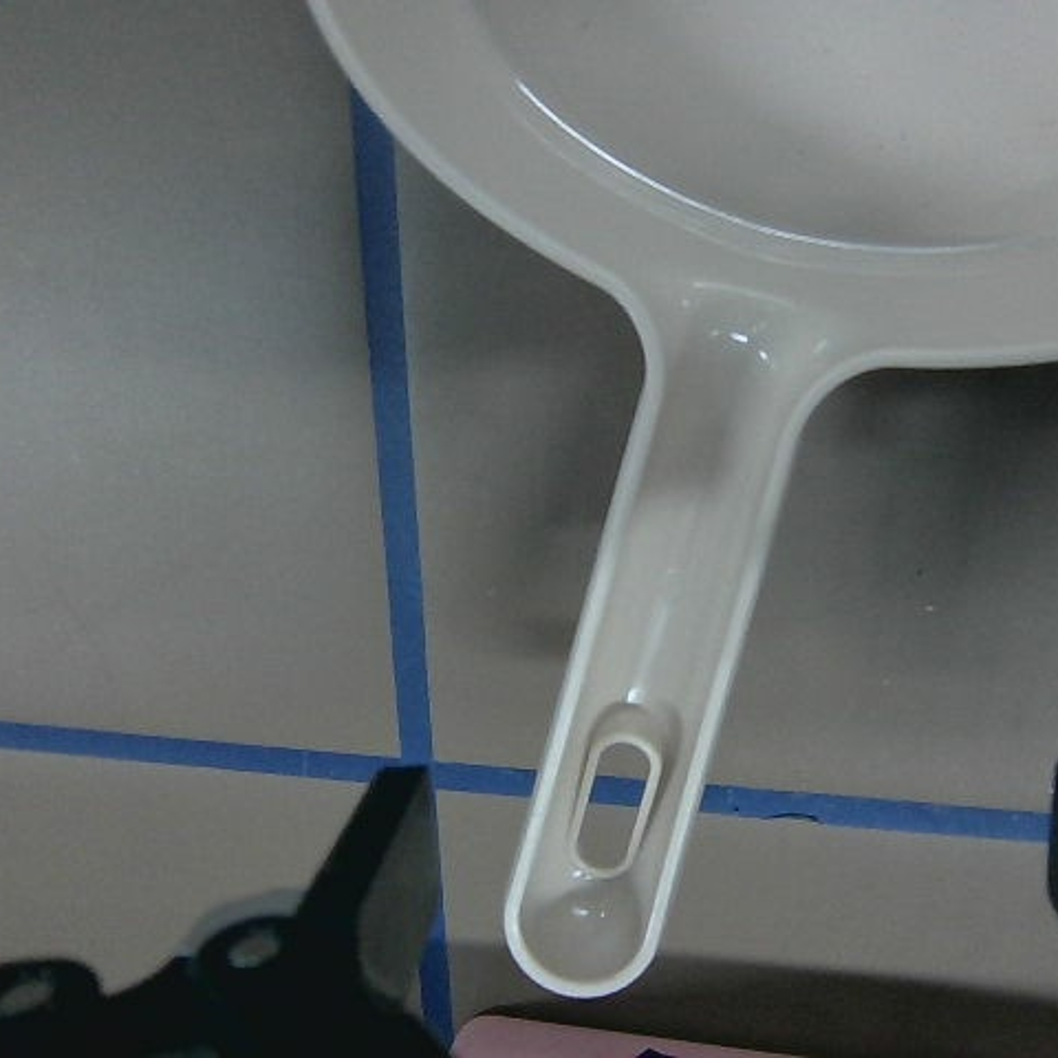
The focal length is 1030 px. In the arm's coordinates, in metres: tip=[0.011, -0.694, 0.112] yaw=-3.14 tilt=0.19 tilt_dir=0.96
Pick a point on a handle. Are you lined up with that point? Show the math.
Handle: at (735, 384)
Going straight down, the gripper lands at: (769, 524)
Gap right in the image ≈ -0.007 m
Gap up in the image ≈ 0.045 m
Image right, in the arm's axes = (cos(yaw), sin(yaw)) = (cos(-3.14), sin(-3.14)) = (-1.000, -0.002)
Image up, in the arm's axes = (-sin(yaw), cos(yaw)) = (0.002, -1.000)
Move = gap right · image right + gap up · image up = -0.007 · (-1.000, -0.002) + 0.045 · (0.002, -1.000) = (0.007, -0.045) m
New position = tip + move = (0.011, -0.694) + (0.007, -0.045) = (0.018, -0.739) m
Distance to move = √(0.007² + (-0.045)²) = 0.046 m
Lined up (within 0.02 m)? 0.046 ≥ 0.02, so no
